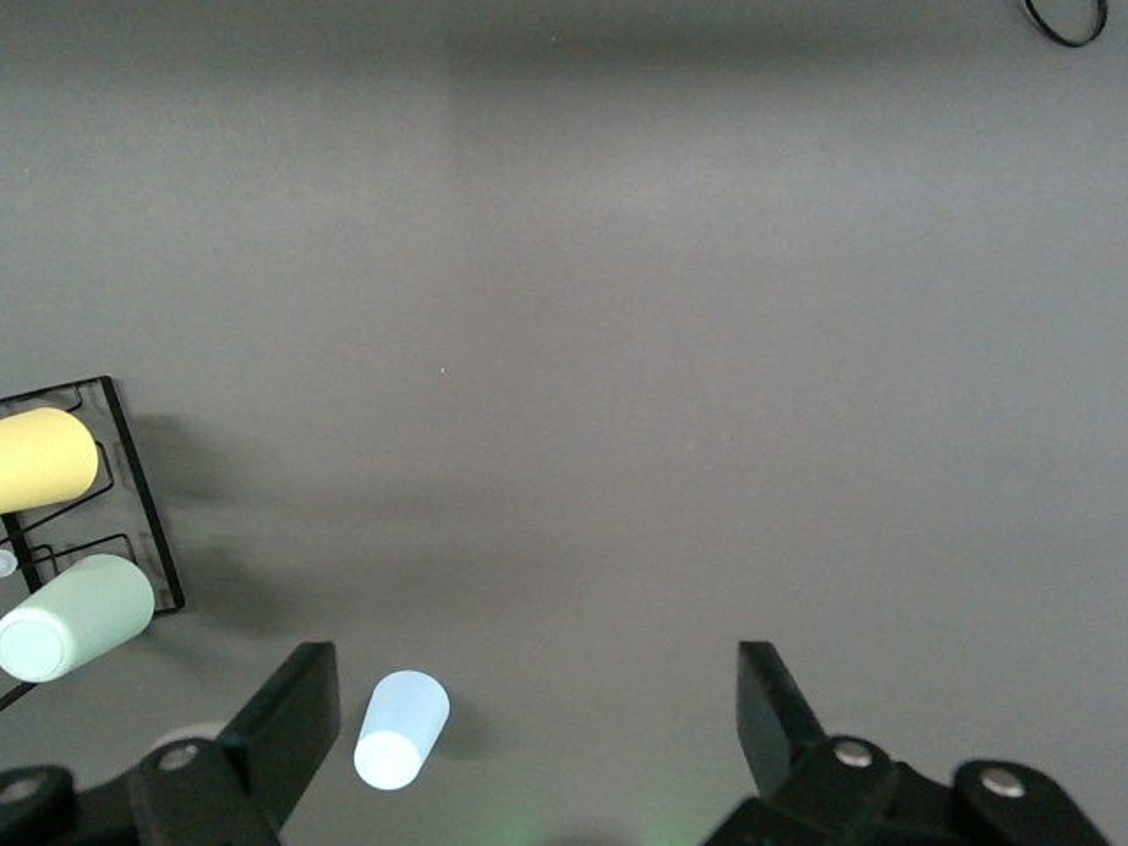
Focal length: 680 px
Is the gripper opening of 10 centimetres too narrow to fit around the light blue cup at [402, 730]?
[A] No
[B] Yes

A

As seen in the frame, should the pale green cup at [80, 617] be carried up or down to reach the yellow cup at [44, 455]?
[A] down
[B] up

B

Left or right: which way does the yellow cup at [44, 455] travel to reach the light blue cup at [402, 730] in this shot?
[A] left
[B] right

B

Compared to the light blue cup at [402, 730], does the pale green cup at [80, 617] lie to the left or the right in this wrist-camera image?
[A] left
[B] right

A

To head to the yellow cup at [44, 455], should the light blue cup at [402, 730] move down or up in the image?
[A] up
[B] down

A

